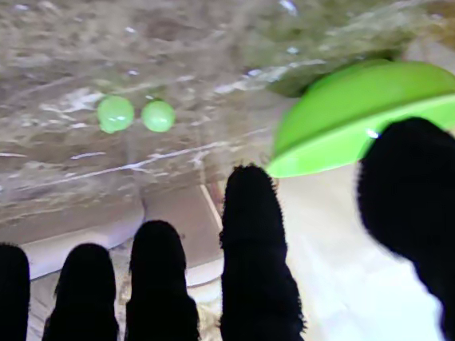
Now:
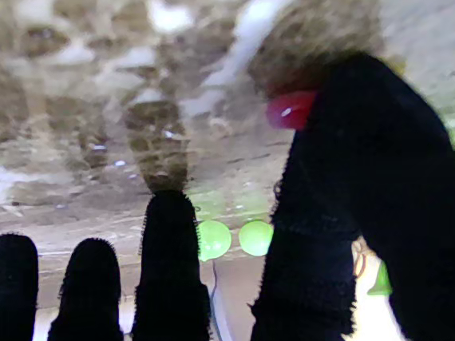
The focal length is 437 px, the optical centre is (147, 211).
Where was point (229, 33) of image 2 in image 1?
out of view
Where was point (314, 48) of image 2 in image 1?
out of view
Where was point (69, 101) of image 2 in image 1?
out of view
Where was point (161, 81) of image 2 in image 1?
out of view
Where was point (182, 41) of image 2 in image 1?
out of view
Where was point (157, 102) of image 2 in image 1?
out of view
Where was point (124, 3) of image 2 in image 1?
out of view
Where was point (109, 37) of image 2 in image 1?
out of view
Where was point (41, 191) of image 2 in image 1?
out of view
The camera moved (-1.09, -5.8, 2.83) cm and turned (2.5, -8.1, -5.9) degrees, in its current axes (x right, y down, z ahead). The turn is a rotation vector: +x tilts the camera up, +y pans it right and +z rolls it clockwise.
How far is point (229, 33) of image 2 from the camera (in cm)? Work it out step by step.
Same point in image 1: out of view, so can't triangulate
Depth ~ 6.8 cm
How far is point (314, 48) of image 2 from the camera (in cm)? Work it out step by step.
Same point in image 1: out of view, so can't triangulate
Depth ~ 7.6 cm
